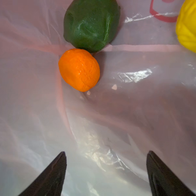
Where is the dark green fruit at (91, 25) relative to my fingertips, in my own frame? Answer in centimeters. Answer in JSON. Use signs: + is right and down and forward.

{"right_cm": -1.5, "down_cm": -9.9, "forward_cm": 10.2}

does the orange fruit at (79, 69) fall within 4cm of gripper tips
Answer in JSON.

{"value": false}

